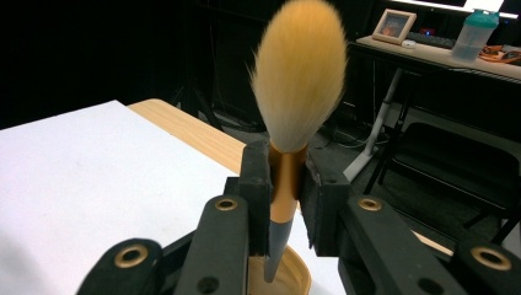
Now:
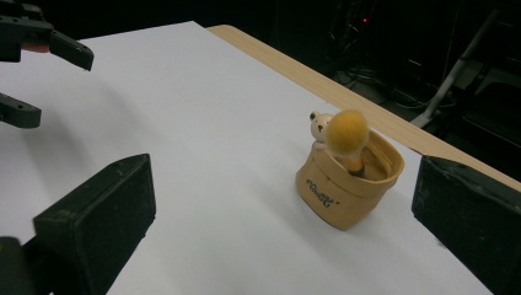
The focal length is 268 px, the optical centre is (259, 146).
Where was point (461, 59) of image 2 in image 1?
[384, 102]
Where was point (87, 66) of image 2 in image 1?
out of view
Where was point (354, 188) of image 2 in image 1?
out of view
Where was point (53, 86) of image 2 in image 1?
out of view
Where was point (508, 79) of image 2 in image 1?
[424, 117]
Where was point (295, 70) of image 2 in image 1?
[221, 144]
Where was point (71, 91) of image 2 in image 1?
out of view
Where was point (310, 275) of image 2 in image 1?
out of view
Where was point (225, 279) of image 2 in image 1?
out of view
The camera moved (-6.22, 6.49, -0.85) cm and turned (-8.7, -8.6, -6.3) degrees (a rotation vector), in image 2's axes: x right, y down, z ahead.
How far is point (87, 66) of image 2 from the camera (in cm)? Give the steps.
Same point in image 1: out of view, so can't triangulate
Depth by eye ≈ 28.0 cm
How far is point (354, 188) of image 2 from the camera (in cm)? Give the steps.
Same point in image 1: out of view, so can't triangulate
Depth by eye ≈ 21.7 cm
